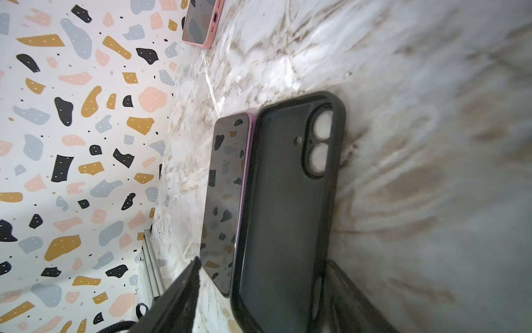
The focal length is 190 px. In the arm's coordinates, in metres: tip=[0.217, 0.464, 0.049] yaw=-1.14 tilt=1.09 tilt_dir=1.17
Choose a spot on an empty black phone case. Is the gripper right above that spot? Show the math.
Empty black phone case: pixel (288, 201)
Spot straight below the gripper: (292, 263)
Error right in the image ≈ -0.001 m
Error up in the image ≈ 0.034 m
Image right, in the arm's axes = (cos(yaw), sin(yaw)) = (cos(-1.14), sin(-1.14)) = (0.418, -0.909)
Image up, in the arm's axes = (-sin(yaw), cos(yaw)) = (0.909, 0.418)
Move = error right × image right + error up × image up = -0.001 × (0.418, -0.909) + 0.034 × (0.909, 0.418) = (0.030, 0.015) m
New position = tip + move = (0.217, 0.464) + (0.030, 0.015) = (0.247, 0.479) m
Length of the move = √(0.030² + 0.015²) = 0.034 m
Lined up (within 0.02 m)? 0.034 ≥ 0.02, so no
